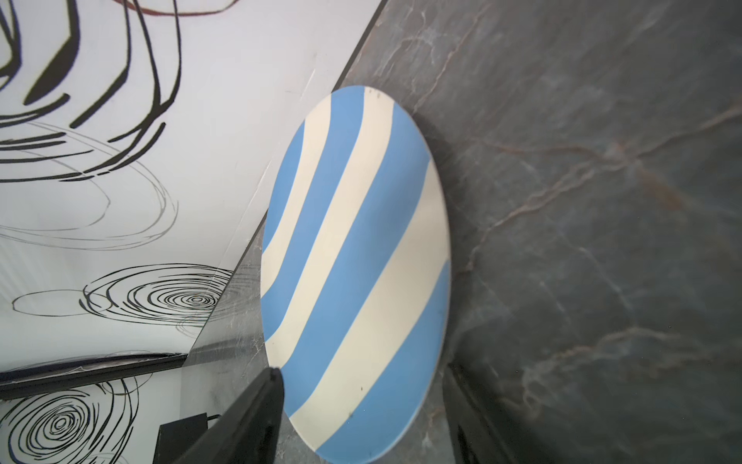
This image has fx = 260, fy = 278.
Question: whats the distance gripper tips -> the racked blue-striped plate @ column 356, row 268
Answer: approximately 5.5 centimetres

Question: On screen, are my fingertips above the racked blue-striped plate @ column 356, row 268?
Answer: no

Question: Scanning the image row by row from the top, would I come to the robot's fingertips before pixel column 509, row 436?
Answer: yes

